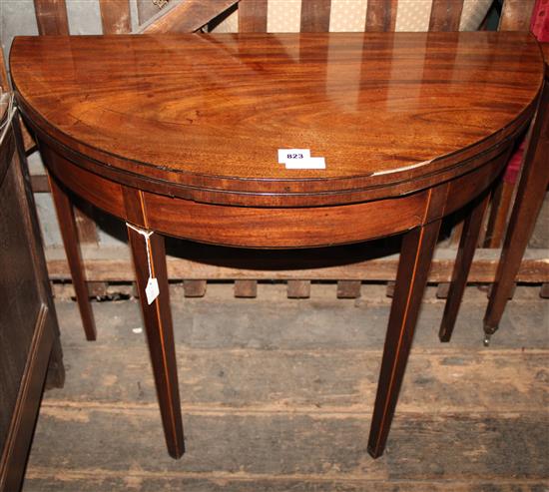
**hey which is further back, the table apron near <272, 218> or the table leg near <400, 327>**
the table leg

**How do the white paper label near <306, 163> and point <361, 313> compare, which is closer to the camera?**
the white paper label near <306, 163>

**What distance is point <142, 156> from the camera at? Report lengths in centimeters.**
170.2 cm

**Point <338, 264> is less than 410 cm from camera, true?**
yes

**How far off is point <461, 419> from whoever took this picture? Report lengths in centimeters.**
240.0 cm

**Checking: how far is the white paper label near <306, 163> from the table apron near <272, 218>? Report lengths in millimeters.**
115 mm

